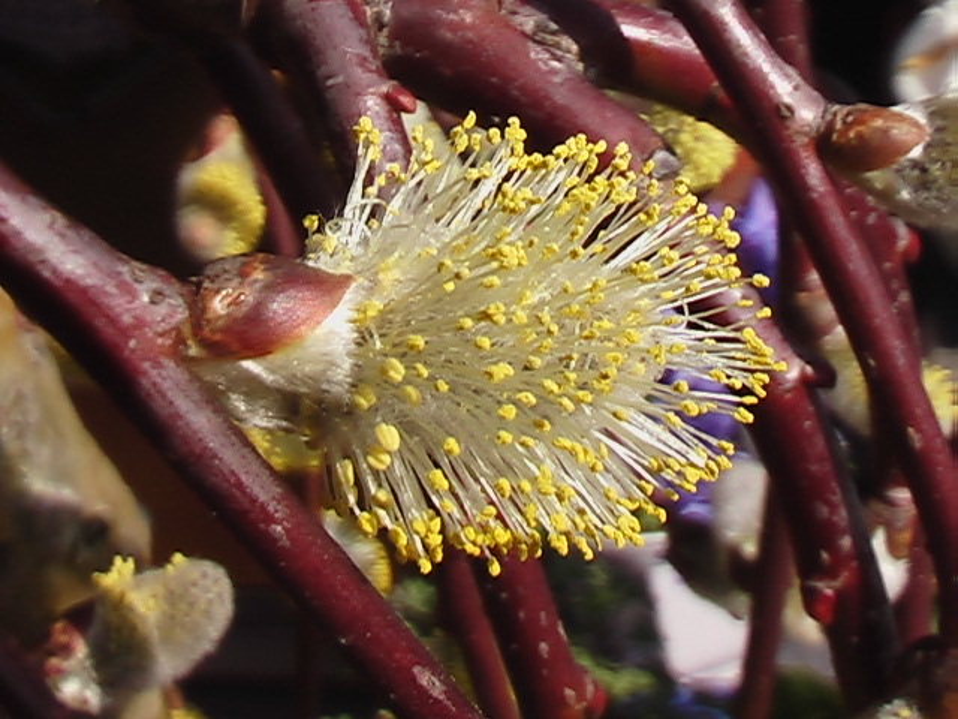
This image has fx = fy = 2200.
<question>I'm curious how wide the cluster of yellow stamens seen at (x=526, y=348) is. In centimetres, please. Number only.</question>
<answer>1.9</answer>
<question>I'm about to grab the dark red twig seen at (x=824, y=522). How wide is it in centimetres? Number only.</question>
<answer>0.4</answer>
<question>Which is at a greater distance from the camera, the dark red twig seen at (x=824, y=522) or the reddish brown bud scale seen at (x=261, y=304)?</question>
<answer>dark red twig</answer>
